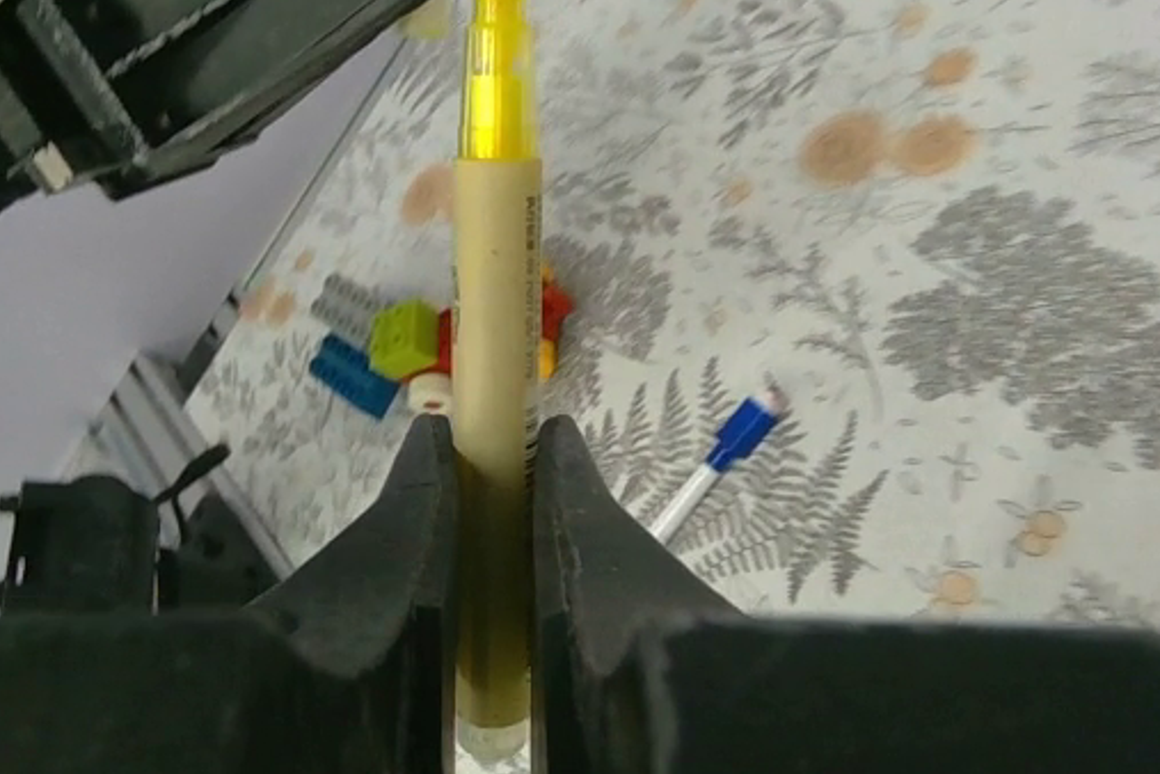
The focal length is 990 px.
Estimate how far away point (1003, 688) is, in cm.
3.2
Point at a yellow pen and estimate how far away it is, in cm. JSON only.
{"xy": [497, 168], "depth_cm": 11.6}
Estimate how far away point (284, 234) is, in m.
0.753
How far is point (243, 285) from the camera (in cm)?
77.8
